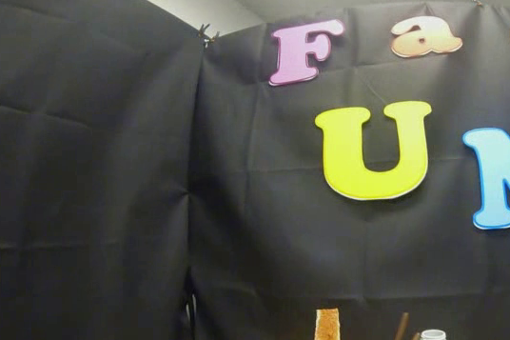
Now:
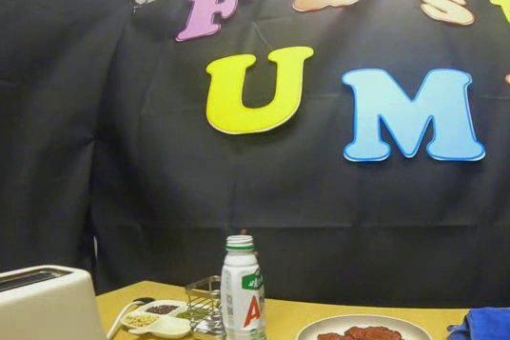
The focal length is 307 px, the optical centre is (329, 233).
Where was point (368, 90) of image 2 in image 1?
[490, 153]
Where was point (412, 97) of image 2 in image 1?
out of view
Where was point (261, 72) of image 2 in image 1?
[379, 130]
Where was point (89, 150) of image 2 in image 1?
[184, 205]
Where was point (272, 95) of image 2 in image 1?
[397, 158]
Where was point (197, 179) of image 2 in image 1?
[324, 246]
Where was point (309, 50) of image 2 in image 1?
[427, 105]
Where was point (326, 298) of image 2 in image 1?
out of view
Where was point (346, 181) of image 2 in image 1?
[476, 249]
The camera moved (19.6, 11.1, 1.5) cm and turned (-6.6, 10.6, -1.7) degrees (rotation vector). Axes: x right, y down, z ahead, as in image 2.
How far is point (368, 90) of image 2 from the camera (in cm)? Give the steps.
In image 1: (490, 153)
Lens distortion: too large to triangulate
Depth by eye ≈ 70.1 cm
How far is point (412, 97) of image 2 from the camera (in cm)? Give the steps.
In image 1: out of view, so can't triangulate
Depth by eye ≈ 68.1 cm
